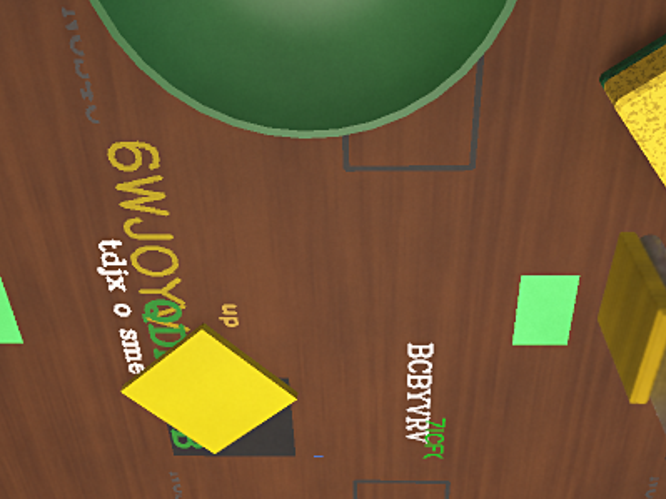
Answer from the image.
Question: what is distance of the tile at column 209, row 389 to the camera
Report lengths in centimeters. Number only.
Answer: 39.5

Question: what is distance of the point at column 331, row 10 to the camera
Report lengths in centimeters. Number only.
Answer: 27.8

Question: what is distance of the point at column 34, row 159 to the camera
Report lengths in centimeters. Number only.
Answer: 32.5

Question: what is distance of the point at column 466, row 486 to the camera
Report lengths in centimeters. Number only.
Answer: 44.0

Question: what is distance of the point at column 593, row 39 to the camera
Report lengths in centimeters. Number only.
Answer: 28.4

